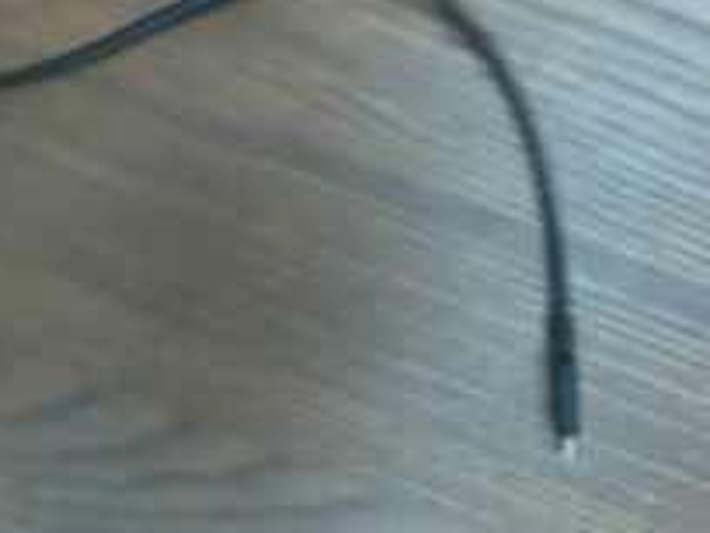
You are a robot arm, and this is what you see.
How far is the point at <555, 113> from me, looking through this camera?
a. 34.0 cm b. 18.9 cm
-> a.
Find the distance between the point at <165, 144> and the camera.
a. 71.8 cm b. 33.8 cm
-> b.
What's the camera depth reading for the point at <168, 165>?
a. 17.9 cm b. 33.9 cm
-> b.
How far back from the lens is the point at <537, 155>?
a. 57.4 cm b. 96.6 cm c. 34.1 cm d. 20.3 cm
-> c.
